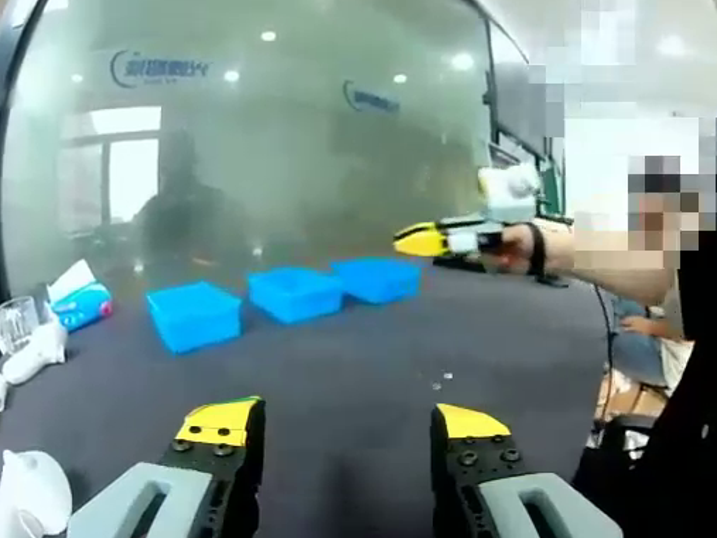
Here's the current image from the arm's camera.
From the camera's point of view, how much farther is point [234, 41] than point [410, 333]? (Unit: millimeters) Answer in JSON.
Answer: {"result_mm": 111}
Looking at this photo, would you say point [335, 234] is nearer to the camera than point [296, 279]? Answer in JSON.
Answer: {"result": false}
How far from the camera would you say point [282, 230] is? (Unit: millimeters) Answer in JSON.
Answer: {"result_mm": 736}
